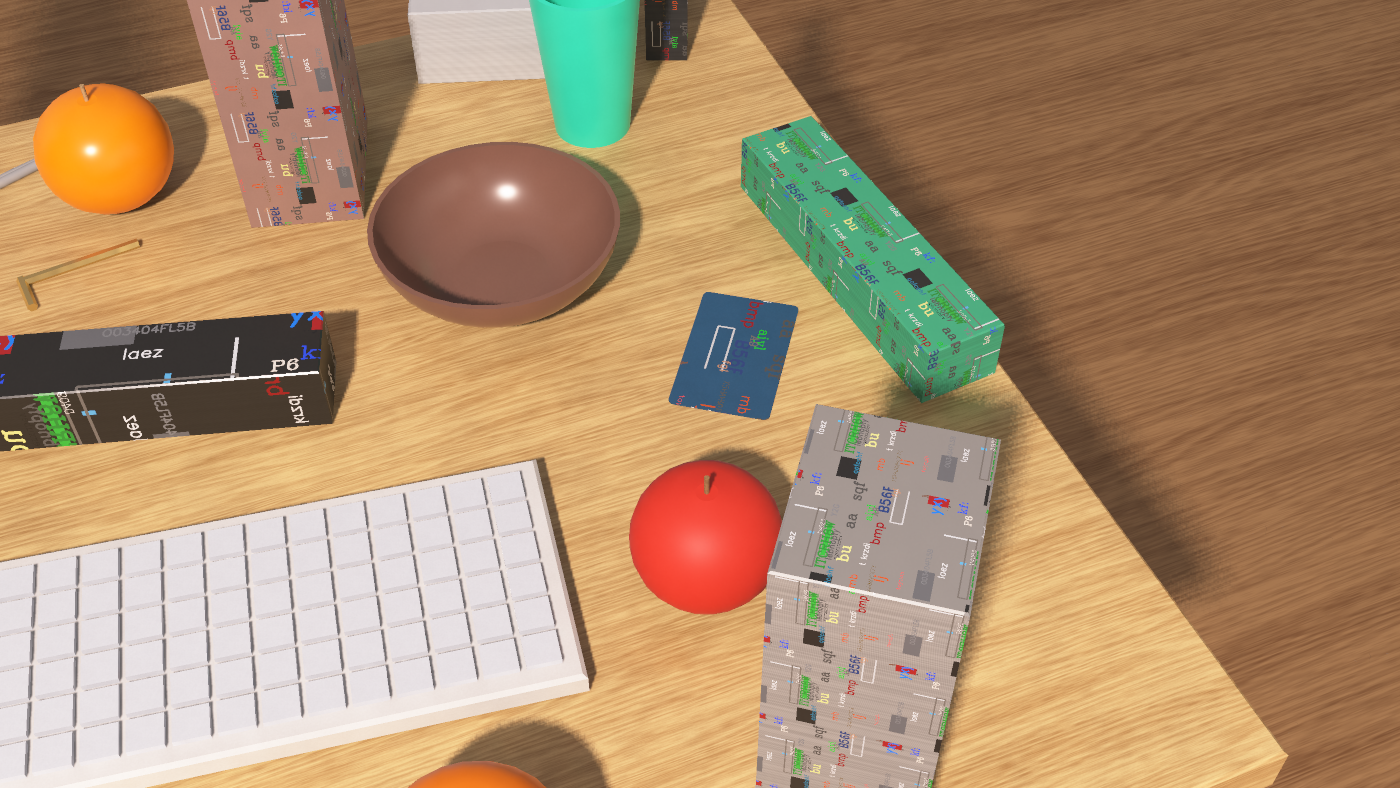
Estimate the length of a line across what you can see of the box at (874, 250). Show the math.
True size ≈ 5.8 cm
Opposite edges: (827, 290), (908, 222)
Size in the image = √((908 − 827)² + (290 − 222)²) = 106 px
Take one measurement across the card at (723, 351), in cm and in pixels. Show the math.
True size ≈ 5.4 cm
Opposite edges: (687, 342), (782, 368)
Size in the image = √((782 − 687)² + (368 − 342)²) = 98 px
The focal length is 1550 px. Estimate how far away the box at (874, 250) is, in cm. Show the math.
Distance = focal length × true size / size in the image = 1550 × 5.8 / 106 = 84.8 cm
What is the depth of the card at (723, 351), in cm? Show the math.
Distance = focal length × true size / size in the image = 1550 × 5.4 / 98 = 85.4 cm
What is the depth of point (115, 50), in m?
2.149
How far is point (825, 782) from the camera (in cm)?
58.7
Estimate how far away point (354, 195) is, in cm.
89.2
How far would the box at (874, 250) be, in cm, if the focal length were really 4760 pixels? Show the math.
Distance = focal length × true size / size in the image = 4760 × 5.8 / 106 = 260.5 cm
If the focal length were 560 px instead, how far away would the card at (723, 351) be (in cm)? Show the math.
Distance = focal length × true size / size in the image = 560 × 5.4 / 98 = 30.9 cm
